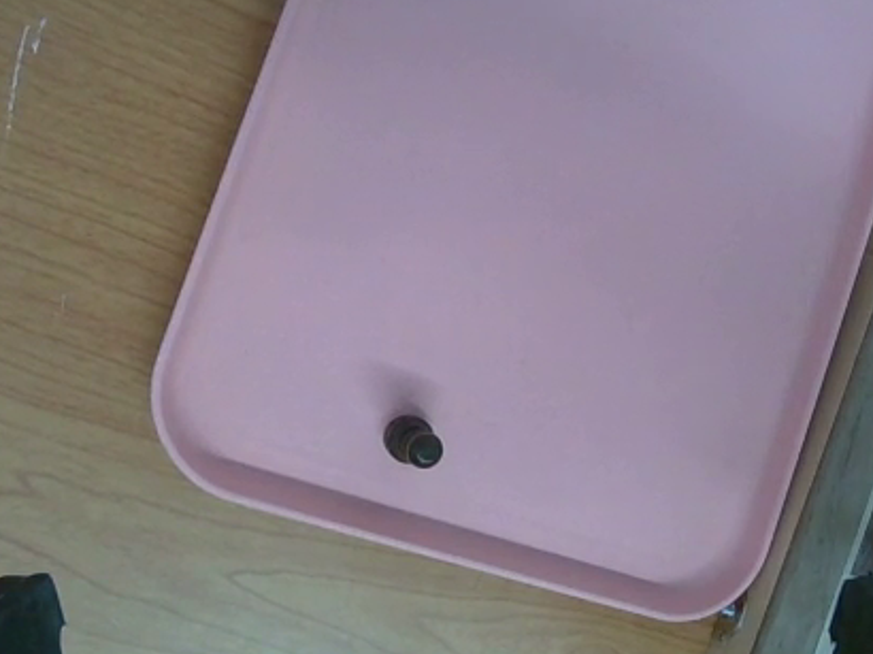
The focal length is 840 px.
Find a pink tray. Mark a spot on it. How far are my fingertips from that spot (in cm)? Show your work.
Where the fingertips would meet: at (447, 628), depth ~ 9.5 cm
Pink tray: at (550, 190), depth ~ 28.3 cm
Forward = object depth - fingertip depth = 28.3 - 9.5 = 18.8 cm
Right of the fingertips ~ 3.6 cm
Down from the fingertips ~ -8.1 cm
Straight-line distance = sqrt(forward**2 + right**2 + down**2) = sqrt(18.8**2 + 3.6**2 + (-8.1)**2) = 20.8 cm
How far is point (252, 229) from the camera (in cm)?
25.8
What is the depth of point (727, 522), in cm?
30.6
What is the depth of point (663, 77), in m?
0.293
